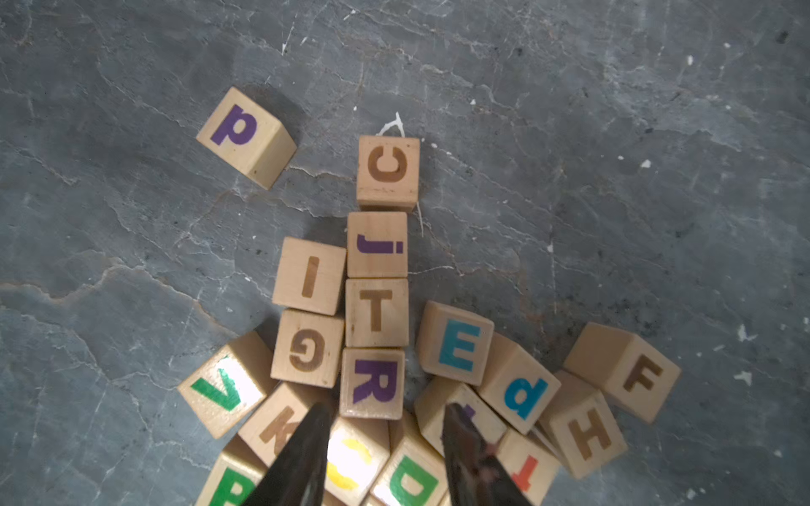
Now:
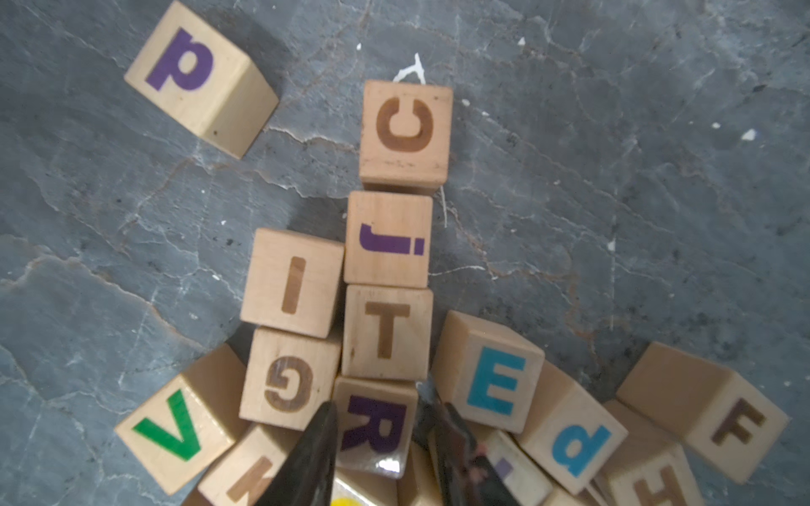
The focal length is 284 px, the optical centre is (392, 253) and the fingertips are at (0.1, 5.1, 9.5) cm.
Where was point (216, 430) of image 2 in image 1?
[252, 387]
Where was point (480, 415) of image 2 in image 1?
[449, 372]
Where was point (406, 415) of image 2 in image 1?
[398, 370]
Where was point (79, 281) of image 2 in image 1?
[142, 284]
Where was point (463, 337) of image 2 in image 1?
[434, 314]
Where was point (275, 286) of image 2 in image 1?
[297, 278]
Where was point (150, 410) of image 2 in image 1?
[204, 372]
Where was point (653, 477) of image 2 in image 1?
[582, 417]
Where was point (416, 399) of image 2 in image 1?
[403, 359]
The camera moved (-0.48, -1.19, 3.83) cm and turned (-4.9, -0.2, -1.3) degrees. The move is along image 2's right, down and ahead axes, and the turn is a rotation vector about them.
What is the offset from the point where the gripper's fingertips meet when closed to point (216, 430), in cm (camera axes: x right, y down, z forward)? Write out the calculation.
Same point in image 1: (252, 387)
Lens distortion: small
Without the rotation = (252, 387) rotated by (4.9, 0.2, 1.3) degrees = (255, 355)
Shift in y = 355 - 430 = -75 px
Pixels from centre = 355 - 253 = 102 px
Depth = (focal length * move down - pixels from centre * move ahead) / shift = (284 * (-1.19) - 102 * 3.83) / (-75) = (-337.96 - 390.66) / (-75) = -728.62 / (-75) = 9.7 cm
Right of the camera ~ -6.0 cm
Down from the camera ~ 5.7 cm
From the fingertips = (right, down, depth) - fingertips = (-6.0, 5.7, 9.7) - (0.1, 5.1, 9.5) = (-6.1, 0.6, 0.2) cm
Between the fingers? no
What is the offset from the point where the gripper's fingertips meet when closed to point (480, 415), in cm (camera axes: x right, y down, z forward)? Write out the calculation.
Same point in image 1: (449, 372)
Lens distortion: small
Without the rotation = (449, 372) rotated by (4.9, 0.2, 1.3) degrees = (446, 346)
Shift in y = 346 - 415 = -69 px
Pixels from centre = 346 - 253 = 93 px
Depth = (focal length * move down - pixels from centre * move ahead) / shift = (284 * (-1.19) - 93 * 3.83) / (-69) = (-337.96 - 356.19) / (-69) = -694.15 / (-69) = 10.1 cm
Right of the camera ~ 3.1 cm
Down from the camera ~ 5.4 cm
From the fingertips = (right, down, depth) - fingertips = (3.1, 5.4, 10.1) - (0.1, 5.1, 9.5) = (3.0, 0.3, 0.6) cm
Between the fingers? maybe
